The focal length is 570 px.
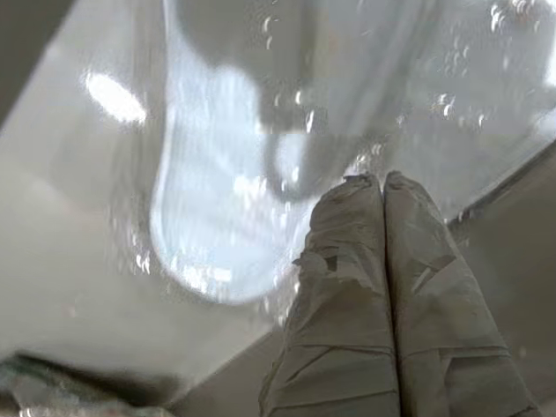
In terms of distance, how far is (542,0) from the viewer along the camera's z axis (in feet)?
0.753

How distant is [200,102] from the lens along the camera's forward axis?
0.913 feet

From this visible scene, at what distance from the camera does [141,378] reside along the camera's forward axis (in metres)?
0.476

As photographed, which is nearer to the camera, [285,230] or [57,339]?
[285,230]

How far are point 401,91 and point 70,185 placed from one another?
0.690 feet

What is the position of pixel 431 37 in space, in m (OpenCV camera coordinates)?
(0.068, -0.075, 0.248)

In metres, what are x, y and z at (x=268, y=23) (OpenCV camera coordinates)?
(-0.003, -0.078, 0.247)

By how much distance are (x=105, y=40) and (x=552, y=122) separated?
0.736 feet

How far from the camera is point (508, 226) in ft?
0.992

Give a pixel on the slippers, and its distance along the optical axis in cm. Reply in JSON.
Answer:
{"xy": [312, 85], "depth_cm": 26.6}

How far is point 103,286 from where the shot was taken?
1.355 ft

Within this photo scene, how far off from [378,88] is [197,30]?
85 mm

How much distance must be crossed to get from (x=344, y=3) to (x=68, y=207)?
0.224 metres

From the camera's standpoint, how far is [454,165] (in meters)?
0.290

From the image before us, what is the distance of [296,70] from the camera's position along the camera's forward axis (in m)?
0.261

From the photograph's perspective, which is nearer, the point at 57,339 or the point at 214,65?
the point at 214,65

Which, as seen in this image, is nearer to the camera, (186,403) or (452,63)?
(452,63)

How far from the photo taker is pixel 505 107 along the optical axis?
0.870ft
